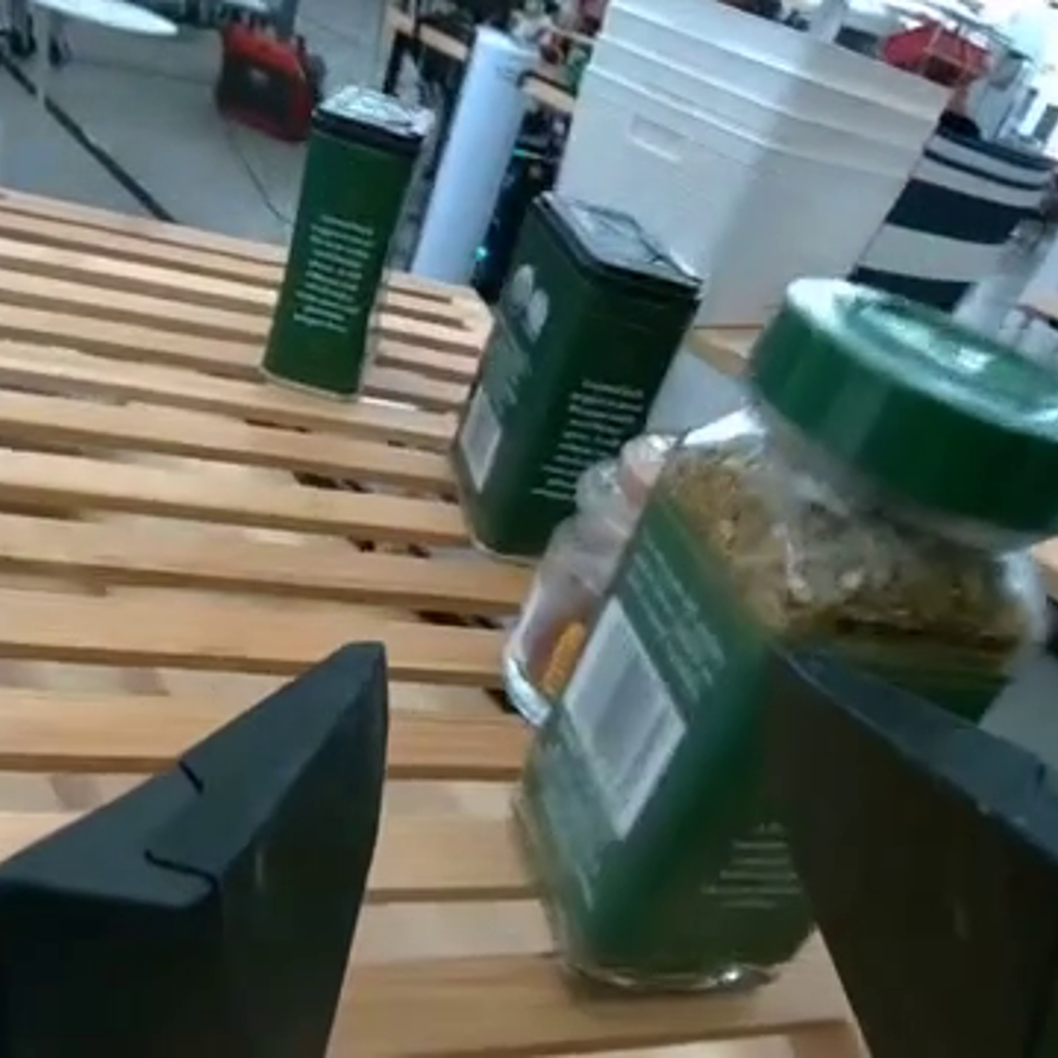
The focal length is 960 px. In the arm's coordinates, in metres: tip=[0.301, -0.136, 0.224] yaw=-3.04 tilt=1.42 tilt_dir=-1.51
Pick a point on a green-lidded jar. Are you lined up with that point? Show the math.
Green-lidded jar: pixel (712, 765)
Where the gripper would land if it went straight down: (423, 1024)
Error right in the picture ≈ 0.026 m
Error up in the picture ≈ 0.011 m
Picture right, in the arm's axes = (cos(yaw), sin(yaw)) = (cos(-3.04), sin(-3.04)) = (-0.995, -0.101)
Picture up, in the arm's axes = (-sin(yaw), cos(yaw)) = (0.101, -0.995)
Move = error right × picture right + error up × picture up = 0.026 × (-0.995, -0.101) + 0.011 × (0.101, -0.995) = (-0.025, -0.014) m
New position = tip + move = (0.301, -0.136) + (-0.025, -0.014) = (0.276, -0.150) m
Distance to move = √((-0.025)² + (-0.014)²) = 0.029 m
Lined up (within 0.02 m)? 0.029 ≥ 0.02, so no
